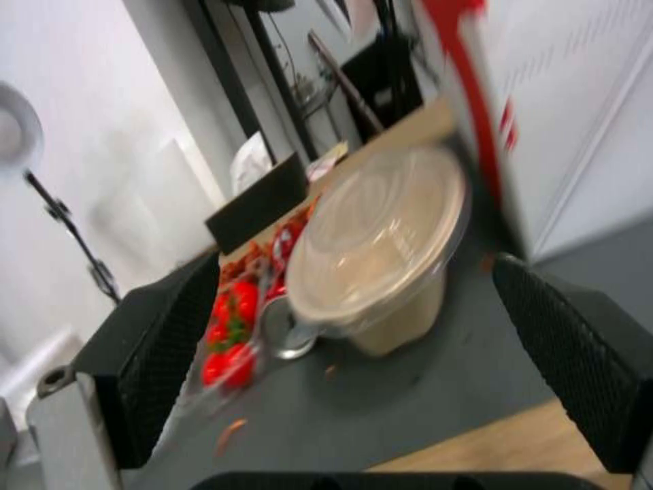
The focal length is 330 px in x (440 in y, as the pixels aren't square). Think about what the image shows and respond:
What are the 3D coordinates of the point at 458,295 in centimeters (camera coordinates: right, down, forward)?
(10.2, 3.0, 25.2)

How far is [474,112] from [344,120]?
7.504ft

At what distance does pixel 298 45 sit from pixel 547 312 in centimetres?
276.9

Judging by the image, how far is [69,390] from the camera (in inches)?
2.60

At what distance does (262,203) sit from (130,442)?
659mm

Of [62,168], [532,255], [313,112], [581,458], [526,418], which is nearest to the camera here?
[581,458]

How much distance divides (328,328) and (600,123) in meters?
0.19

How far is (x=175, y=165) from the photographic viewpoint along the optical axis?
776 millimetres

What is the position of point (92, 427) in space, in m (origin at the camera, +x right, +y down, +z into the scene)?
(-0.046, 0.027, 0.063)

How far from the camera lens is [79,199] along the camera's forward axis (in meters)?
0.87

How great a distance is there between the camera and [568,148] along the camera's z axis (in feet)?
0.65

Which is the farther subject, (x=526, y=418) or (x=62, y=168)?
(x=62, y=168)

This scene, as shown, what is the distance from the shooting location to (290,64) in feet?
8.47

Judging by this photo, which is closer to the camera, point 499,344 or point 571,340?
point 571,340

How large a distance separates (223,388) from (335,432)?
14.4cm

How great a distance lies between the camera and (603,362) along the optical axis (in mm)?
74

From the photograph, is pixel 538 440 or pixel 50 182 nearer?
pixel 538 440

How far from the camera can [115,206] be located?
2.867ft

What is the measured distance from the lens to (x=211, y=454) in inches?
11.49

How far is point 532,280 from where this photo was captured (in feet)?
0.32

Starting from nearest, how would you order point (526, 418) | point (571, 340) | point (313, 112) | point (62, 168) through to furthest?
1. point (571, 340)
2. point (526, 418)
3. point (62, 168)
4. point (313, 112)

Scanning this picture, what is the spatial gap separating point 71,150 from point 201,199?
357 mm

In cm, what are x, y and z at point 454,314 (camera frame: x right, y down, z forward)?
(9.4, 4.0, 24.0)
